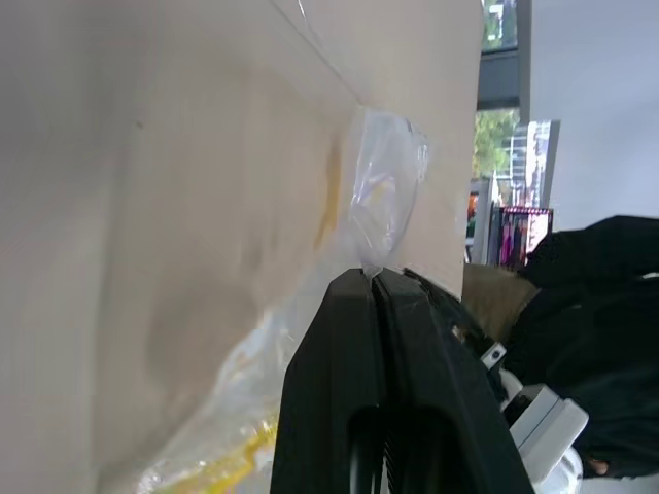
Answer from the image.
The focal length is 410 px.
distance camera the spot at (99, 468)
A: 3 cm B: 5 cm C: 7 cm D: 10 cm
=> D
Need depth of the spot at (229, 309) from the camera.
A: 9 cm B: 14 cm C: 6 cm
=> B
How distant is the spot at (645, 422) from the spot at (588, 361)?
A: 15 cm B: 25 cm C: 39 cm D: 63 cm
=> A
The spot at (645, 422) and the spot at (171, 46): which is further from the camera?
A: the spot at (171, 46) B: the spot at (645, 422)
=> B
